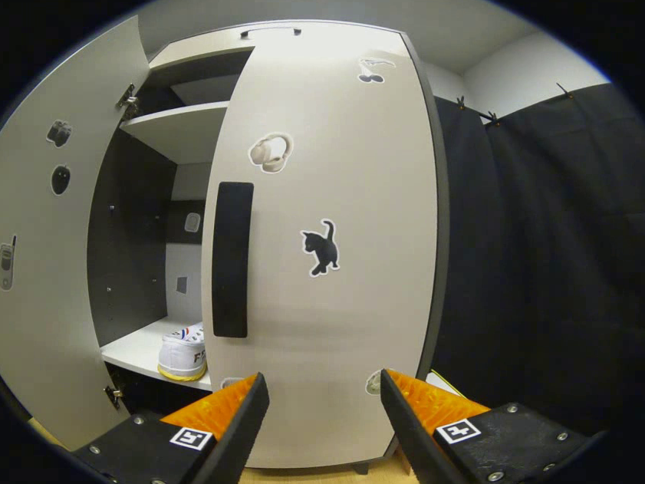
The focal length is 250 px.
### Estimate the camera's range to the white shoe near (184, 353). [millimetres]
250

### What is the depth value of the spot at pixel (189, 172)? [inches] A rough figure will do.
21

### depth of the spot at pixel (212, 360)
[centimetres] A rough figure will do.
20

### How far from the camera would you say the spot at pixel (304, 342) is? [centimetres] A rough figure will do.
22

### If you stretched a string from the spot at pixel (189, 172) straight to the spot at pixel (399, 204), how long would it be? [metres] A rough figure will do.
0.53

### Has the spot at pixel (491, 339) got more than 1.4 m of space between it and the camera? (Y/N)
N

